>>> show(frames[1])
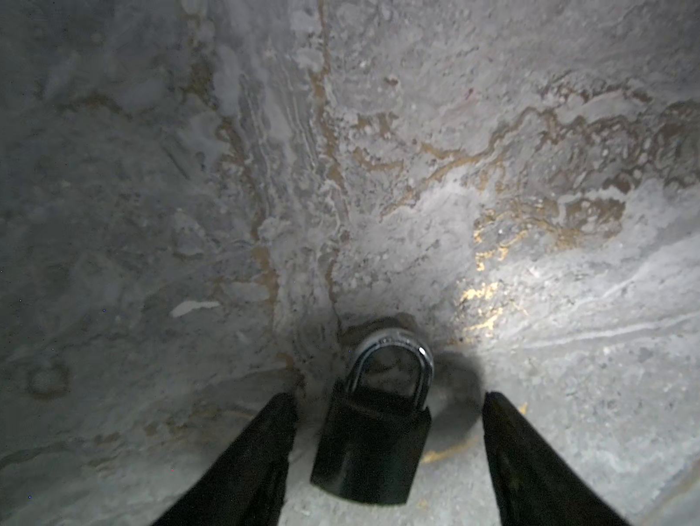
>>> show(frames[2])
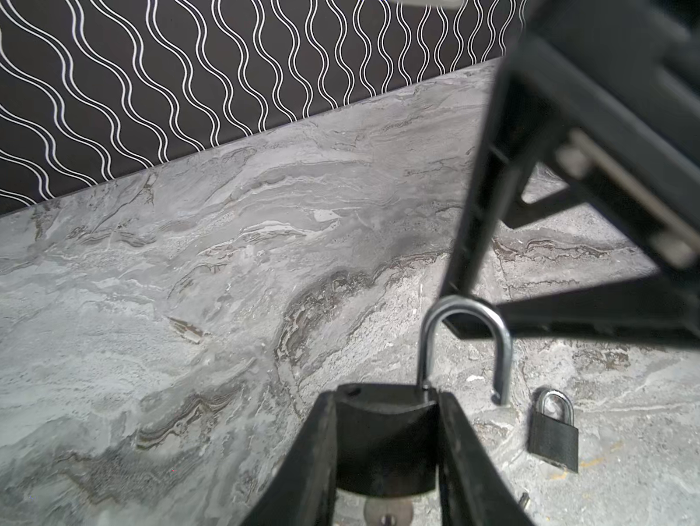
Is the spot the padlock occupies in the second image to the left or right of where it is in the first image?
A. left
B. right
B.
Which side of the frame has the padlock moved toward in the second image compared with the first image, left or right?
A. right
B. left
A.
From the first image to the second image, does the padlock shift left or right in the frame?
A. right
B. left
A.
